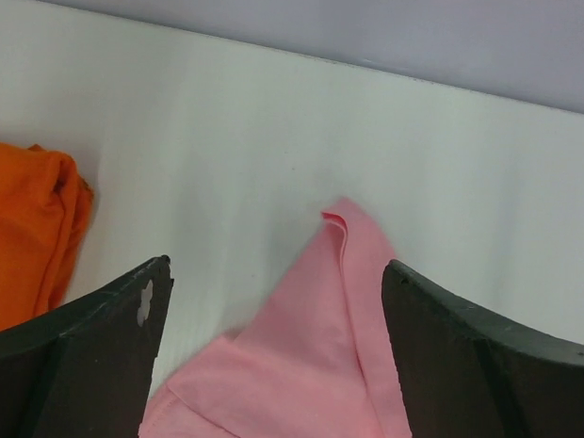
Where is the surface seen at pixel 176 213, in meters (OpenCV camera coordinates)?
(-0.065, -0.003, 0.225)

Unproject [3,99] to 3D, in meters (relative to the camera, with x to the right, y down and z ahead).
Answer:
(-0.171, -0.071, 0.229)

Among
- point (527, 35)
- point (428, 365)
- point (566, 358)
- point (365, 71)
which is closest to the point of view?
point (566, 358)

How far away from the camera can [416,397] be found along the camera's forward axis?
11.3 cm

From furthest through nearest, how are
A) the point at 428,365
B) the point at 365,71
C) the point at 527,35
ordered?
the point at 365,71 → the point at 527,35 → the point at 428,365

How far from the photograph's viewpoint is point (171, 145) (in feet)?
0.752

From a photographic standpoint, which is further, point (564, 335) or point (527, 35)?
point (564, 335)

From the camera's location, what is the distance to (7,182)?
0.196 metres

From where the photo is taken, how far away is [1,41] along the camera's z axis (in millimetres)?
234

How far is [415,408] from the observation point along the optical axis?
115mm

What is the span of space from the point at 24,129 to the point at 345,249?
0.647 feet

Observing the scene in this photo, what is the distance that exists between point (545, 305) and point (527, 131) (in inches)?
3.87

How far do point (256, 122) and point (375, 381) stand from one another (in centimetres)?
15.5

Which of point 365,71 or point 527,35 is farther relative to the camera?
point 365,71

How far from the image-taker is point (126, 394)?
0.106m

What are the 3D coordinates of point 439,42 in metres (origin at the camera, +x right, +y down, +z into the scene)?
(0.077, -0.092, 0.215)

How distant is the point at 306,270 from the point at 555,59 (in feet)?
0.544

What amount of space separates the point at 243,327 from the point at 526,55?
7.98 inches

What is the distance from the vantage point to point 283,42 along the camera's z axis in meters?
0.239

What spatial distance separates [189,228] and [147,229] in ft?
0.078

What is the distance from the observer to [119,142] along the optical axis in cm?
22.8

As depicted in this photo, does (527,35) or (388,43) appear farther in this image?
(388,43)

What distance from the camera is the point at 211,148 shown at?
230 mm
